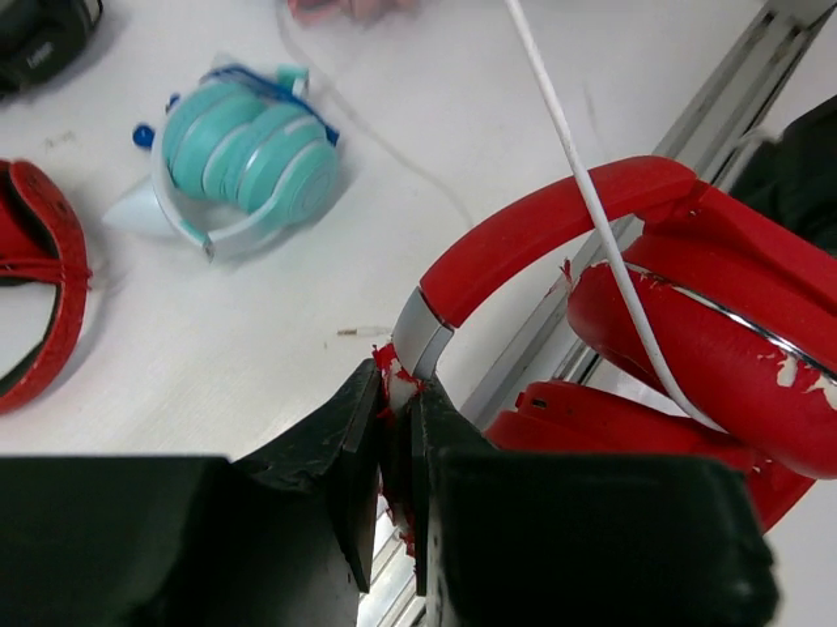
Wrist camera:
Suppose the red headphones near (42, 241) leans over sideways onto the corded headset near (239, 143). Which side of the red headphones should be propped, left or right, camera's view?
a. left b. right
b. right

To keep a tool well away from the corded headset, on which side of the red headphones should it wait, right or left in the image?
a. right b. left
b. left

